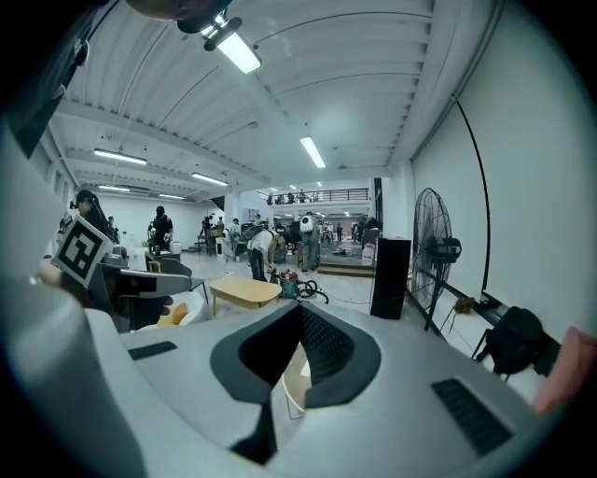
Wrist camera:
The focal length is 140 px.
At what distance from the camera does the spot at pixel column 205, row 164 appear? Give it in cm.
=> Approximately 331.1 cm.
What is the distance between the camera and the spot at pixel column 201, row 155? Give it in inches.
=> 100.6 in, roughly.
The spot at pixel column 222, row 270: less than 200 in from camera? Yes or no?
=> yes
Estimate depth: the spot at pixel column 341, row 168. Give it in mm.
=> Estimated at 3014 mm.
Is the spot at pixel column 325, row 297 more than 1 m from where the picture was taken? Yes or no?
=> yes
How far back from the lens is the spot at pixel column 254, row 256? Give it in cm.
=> Close to 243.7 cm.
